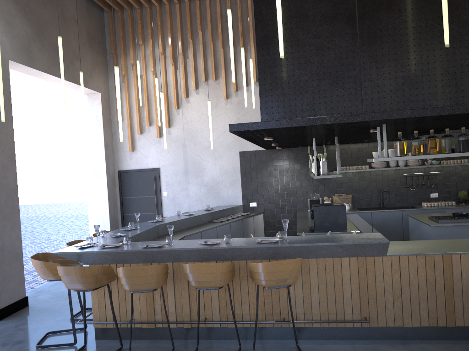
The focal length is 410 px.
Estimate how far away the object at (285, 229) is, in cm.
445.0
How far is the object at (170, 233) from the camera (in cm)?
461.1
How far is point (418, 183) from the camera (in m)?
8.48
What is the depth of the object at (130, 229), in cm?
618.1
